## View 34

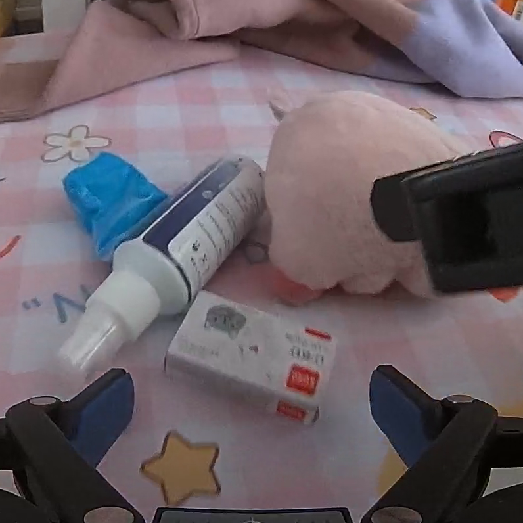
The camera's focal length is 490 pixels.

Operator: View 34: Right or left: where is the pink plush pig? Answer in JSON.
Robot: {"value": "right"}
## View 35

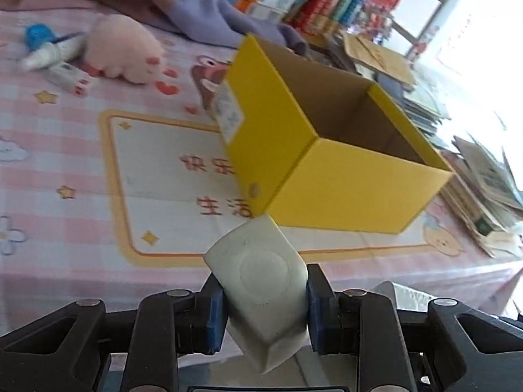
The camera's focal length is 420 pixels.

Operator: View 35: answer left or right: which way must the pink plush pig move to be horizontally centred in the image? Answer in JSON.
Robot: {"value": "right"}
